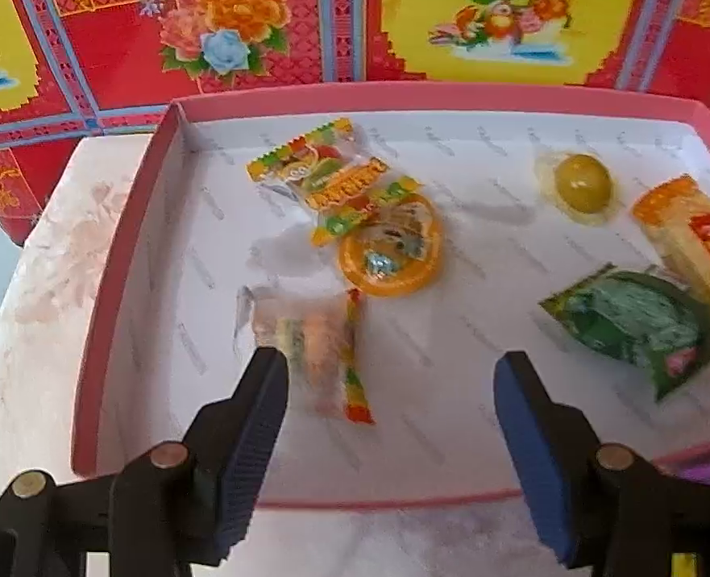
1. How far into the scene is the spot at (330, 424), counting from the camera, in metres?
Approximately 0.160 m.
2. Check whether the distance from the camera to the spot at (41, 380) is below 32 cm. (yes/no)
Yes
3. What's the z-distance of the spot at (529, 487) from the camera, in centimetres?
Around 8.8 cm.
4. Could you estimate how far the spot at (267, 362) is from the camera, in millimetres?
It's 112 mm away.
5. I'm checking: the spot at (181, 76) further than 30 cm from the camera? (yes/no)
No
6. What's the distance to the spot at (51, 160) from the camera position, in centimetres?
26.2 cm from the camera.
